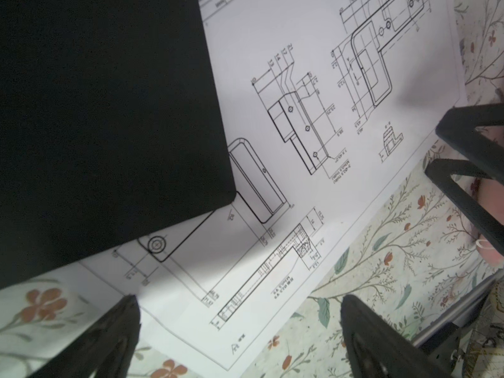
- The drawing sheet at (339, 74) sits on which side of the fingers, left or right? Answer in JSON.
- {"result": "right"}
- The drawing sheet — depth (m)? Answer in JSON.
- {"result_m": 0.129}
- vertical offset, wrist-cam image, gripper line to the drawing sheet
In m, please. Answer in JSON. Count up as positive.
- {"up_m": 0.086}
